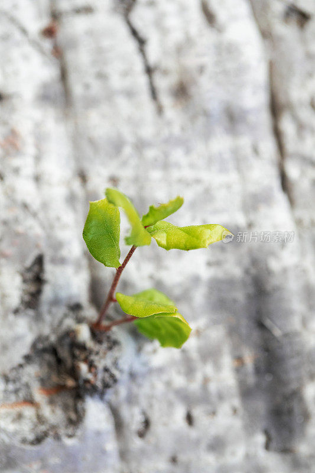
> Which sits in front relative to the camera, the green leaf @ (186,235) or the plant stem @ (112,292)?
The green leaf
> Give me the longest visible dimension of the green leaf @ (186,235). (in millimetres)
Around 22 mm
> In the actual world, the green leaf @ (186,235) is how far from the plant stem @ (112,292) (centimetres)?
Around 3.9 cm
